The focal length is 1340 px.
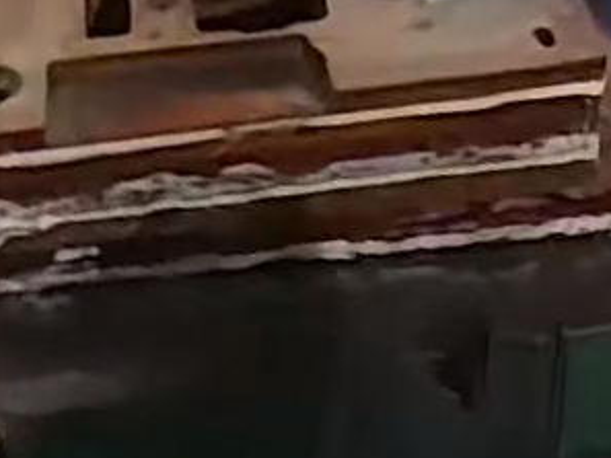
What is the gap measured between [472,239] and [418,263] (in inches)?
0.67

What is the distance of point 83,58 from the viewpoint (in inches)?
14.08

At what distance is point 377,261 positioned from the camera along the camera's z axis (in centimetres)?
37.6

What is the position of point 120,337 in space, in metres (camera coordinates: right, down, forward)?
(-0.050, 0.029, 0.367)

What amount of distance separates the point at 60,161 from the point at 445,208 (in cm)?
10.4

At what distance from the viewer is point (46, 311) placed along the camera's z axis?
1.222 ft

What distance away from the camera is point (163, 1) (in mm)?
370

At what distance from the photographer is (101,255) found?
1.194 ft

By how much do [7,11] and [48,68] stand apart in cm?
2.8

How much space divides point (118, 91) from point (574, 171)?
0.13m

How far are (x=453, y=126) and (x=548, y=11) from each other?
0.04m

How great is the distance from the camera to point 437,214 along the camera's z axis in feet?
1.21

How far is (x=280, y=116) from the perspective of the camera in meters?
0.35

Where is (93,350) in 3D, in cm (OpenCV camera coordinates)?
(-5.7, 3.3, 36.6)

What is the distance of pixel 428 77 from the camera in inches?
13.90

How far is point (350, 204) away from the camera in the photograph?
0.37m

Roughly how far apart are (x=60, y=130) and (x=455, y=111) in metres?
0.10

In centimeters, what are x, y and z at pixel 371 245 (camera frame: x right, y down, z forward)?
(1.9, 0.5, 37.5)
